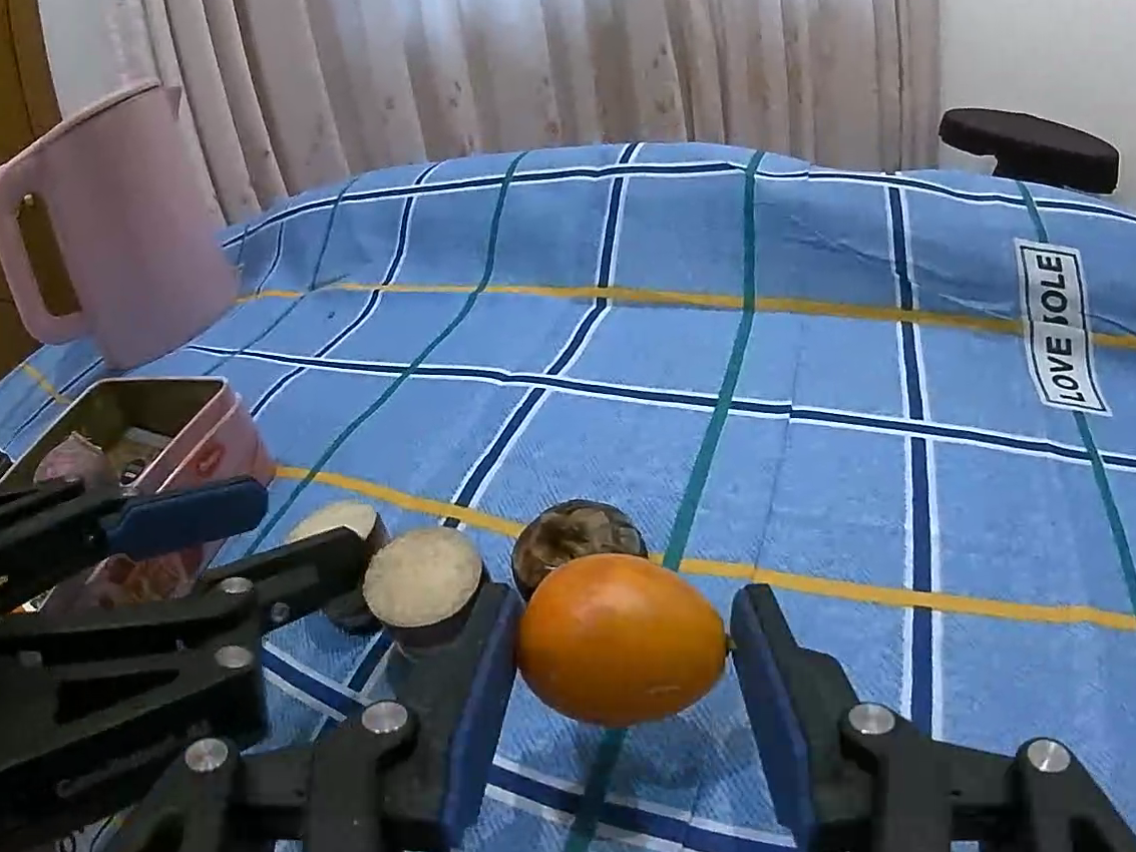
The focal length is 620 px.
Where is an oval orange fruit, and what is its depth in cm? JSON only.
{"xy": [623, 639], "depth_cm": 10.4}
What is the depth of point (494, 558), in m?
0.191
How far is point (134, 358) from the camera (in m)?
0.374
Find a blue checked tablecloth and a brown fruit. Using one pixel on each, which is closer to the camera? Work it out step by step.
Blue checked tablecloth: pixel (916, 393), depth ≈ 22.8 cm
Brown fruit: pixel (581, 538), depth ≈ 16.7 cm
Compare the depths: 16.7 < 22.8
Closer: brown fruit
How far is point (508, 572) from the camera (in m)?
0.186
